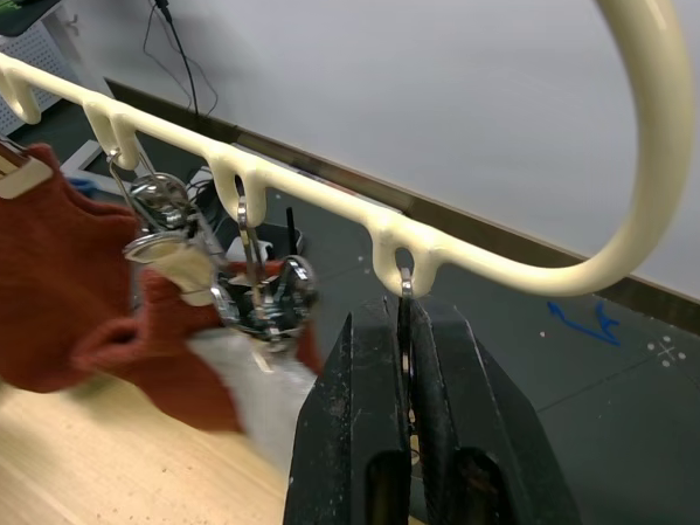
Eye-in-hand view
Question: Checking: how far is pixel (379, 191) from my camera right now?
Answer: 126.5 cm

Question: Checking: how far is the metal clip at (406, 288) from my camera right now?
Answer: 9.9 cm

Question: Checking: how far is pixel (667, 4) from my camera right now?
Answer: 6.9 cm

